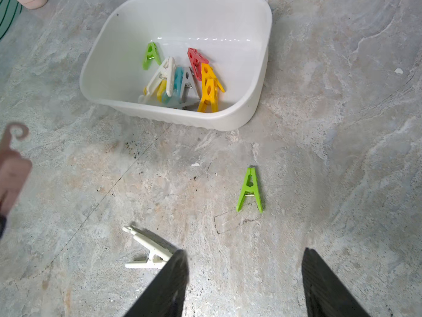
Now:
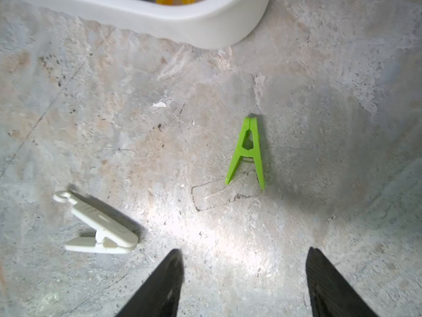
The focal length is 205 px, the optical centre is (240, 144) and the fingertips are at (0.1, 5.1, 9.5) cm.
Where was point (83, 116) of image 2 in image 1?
[147, 175]
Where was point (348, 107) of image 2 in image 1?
[309, 157]
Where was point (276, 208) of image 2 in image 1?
[271, 227]
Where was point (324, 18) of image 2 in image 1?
[289, 111]
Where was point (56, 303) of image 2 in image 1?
out of view
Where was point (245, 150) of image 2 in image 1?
[248, 187]
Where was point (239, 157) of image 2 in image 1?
[245, 192]
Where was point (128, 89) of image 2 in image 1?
[177, 157]
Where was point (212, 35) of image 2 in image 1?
[228, 124]
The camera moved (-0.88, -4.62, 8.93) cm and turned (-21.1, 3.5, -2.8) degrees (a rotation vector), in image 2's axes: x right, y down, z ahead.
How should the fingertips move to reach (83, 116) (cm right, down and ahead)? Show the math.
Match in image 1: (147, 175)
Lens distortion: small
Corrected for the turn = (147, 175) rotated by (21.1, -3.5, 2.8) degrees = (130, 93)
Shift in x = 130 − 83 = 47 px
Pixels from centre = 130 − 240 = -110 px
Depth = (focal length × move right − pixels from centre × move ahead) ÷ shift = (205 × (-0.88) − (-110) × 8.93) ÷ 47 = (-180.4 − (-982.3)) ÷ 47 = 801.9 ÷ 47 = 17.1 cm
Right of the camera = (x − centre x) × depth ÷ focal length = (83 − 240) × 17.1 ÷ 205 = -13.1 cm
Down from the camera = (y − centre y) × depth ÷ focal length = (116 − 144) × 17.1 ÷ 205 = -2.3 cm
Offset = (right, down, depth) − fingertips = (-13.1, -2.3, 17.1) − (0.1, 5.1, 9.5) = (-13.2, -7.4, 7.6) cm
Is that point where the fingertips would close? no
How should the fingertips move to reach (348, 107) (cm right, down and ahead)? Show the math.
Match in image 1: (309, 157)
Lens distortion: small
Corrected for the turn = (309, 157) rotated by (21.1, -3.5, 2.8) degrees = (299, 83)
Shift in x = 299 − 348 = -49 px
Pixels from centre = 299 − 240 = 59 px
Depth = (focal length × move right − pixels from centre × move ahead) ÷ shift = (205 × (-0.88) − 59 × 8.93) ÷ (-49) = (-180.4 − 526.87) ÷ (-49) = -707.27 ÷ (-49) = 14.4 cm
Right of the camera ≈ 7.5 cm
Down from the camera ≈ -2.4 cm
Offset = (right, down, depth) − fingertips = (7.5, -2.4, 14.4) − (0.1, 5.1, 9.5) = (7.4, -7.5, 4.9) cm
Is that point where the fingertips would close? no
